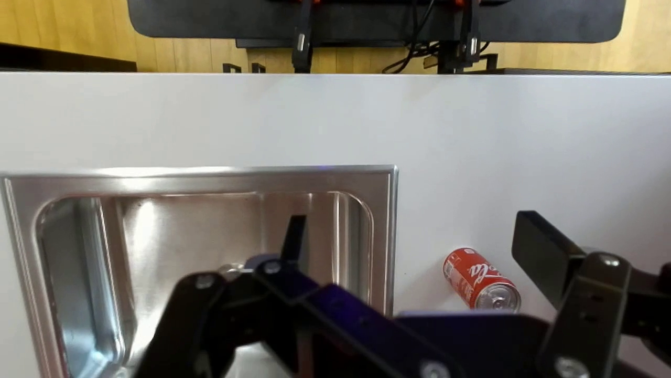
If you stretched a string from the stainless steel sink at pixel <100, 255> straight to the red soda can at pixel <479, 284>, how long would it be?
0.535 m
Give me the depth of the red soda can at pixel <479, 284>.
0.435 m
